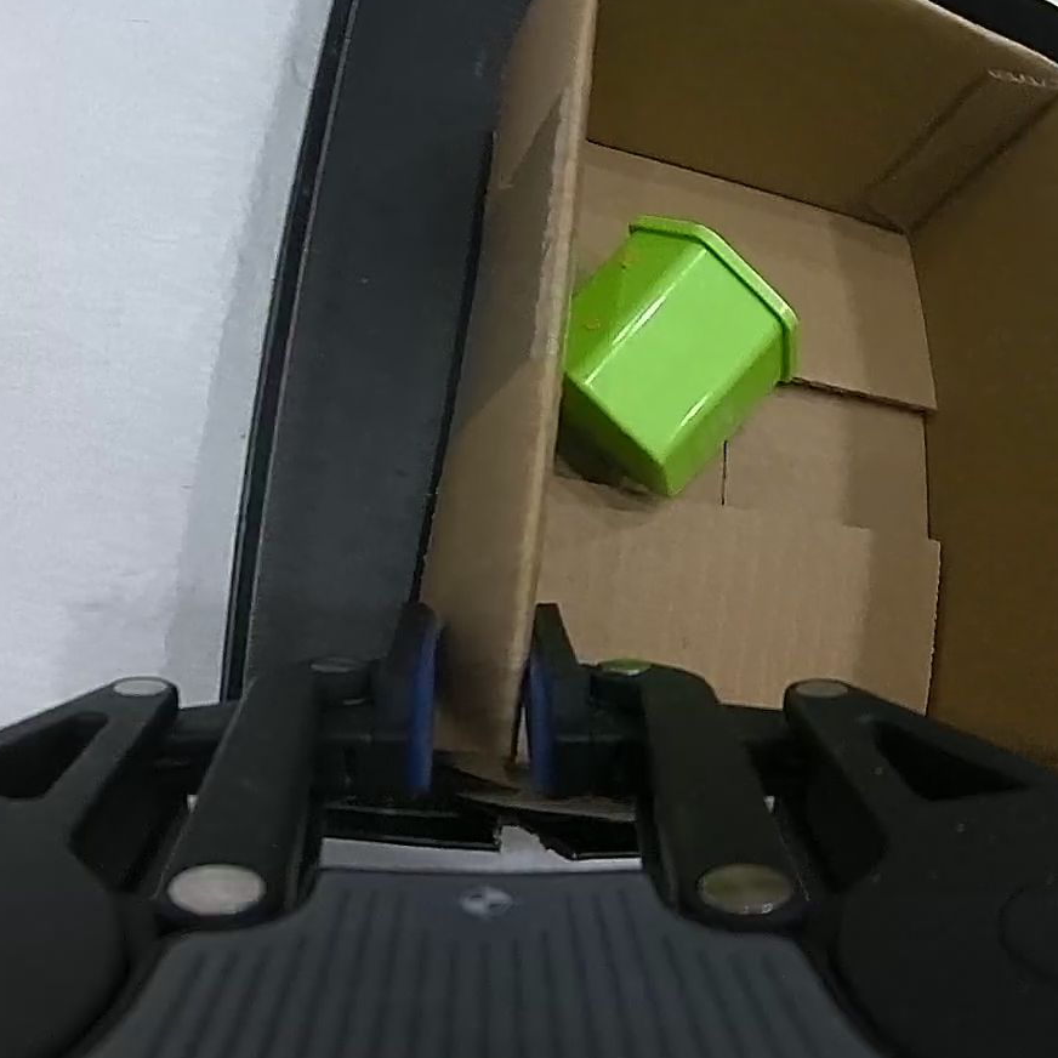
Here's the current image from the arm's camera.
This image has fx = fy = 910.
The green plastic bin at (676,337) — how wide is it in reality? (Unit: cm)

It measures about 5.9 centimeters.

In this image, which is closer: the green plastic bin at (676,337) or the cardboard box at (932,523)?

The green plastic bin, by the look of it.

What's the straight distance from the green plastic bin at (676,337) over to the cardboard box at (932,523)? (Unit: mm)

roughly 122 millimeters

